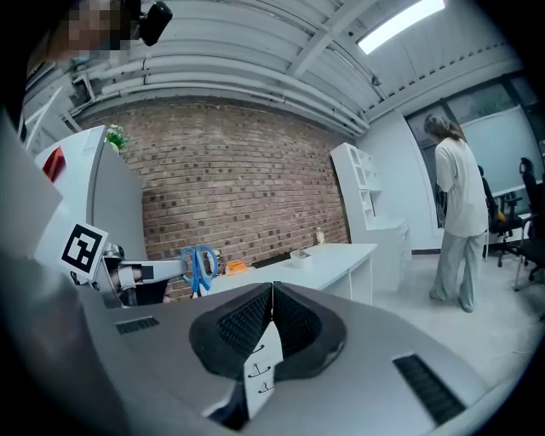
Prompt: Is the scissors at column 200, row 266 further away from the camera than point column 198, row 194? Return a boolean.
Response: False

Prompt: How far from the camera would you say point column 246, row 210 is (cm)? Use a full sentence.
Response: The distance from the camera to point column 246, row 210 is 104.6 centimeters.

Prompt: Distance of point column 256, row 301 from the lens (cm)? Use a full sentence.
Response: In camera coordinates, point column 256, row 301 has a depth of 8.0 centimeters.

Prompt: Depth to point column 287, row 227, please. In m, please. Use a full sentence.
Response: Point column 287, row 227 lies at roughly 1.204 meters from the camera.

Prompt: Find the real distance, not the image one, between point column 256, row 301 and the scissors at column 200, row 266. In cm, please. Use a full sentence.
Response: Point column 256, row 301 and the scissors at column 200, row 266 sit about 15.4 centimeters from each other.

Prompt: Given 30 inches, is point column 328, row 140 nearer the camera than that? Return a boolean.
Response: False

